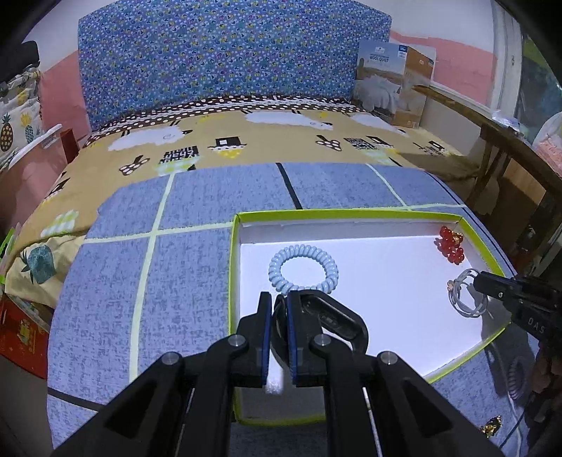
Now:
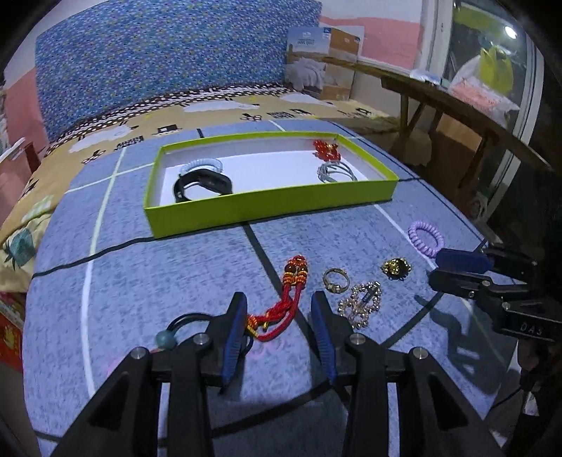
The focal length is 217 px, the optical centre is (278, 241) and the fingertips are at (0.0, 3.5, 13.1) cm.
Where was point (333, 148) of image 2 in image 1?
[459, 242]
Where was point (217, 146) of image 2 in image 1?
[320, 225]
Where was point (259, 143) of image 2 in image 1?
[373, 225]
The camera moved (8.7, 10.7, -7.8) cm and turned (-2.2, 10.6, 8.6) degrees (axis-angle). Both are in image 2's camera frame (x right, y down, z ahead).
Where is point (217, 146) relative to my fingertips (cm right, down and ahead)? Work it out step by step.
Match in image 1: (320, 225)
Lens distortion: too large to triangulate
Depth by eye ≈ 27.4 cm
Right of the camera ≈ -8.5 cm
Down from the camera ≈ -13.3 cm
From the fingertips = (right, down, depth) - fingertips = (-8.5, -13.3, 27.4) - (0.0, 3.5, 13.1) = (-8.5, -16.8, 14.3) cm
Is that point where the fingertips would close? no
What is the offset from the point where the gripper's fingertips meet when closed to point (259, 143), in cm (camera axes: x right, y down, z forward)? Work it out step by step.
Match in image 1: (373, 225)
Lens distortion: too large to triangulate
Depth by eye ≈ 29.3 cm
Right of the camera ≈ -2.8 cm
Down from the camera ≈ -14.4 cm
From the fingertips = (right, down, depth) - fingertips = (-2.8, -14.4, 29.3) - (0.0, 3.5, 13.1) = (-2.8, -17.9, 16.2) cm
Is that point where the fingertips would close? no
